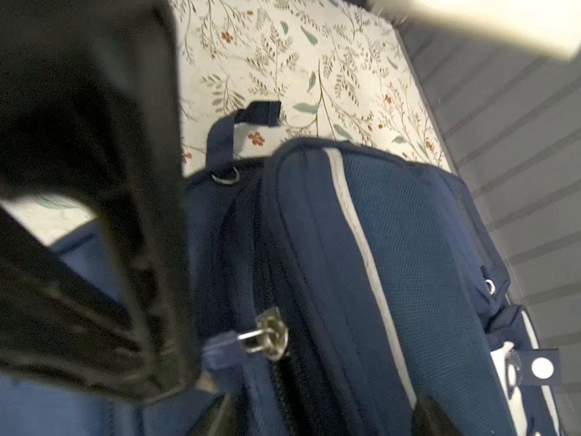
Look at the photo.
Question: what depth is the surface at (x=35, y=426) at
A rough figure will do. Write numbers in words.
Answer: Twelve centimetres

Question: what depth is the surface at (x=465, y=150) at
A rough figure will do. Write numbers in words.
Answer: Fifty-four centimetres

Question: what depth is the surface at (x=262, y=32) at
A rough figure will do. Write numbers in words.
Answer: Forty-three centimetres

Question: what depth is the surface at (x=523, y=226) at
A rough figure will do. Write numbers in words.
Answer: Forty-six centimetres

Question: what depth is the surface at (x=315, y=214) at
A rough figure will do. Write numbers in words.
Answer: Thirteen centimetres

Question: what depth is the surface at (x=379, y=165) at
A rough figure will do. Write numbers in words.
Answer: Seventeen centimetres

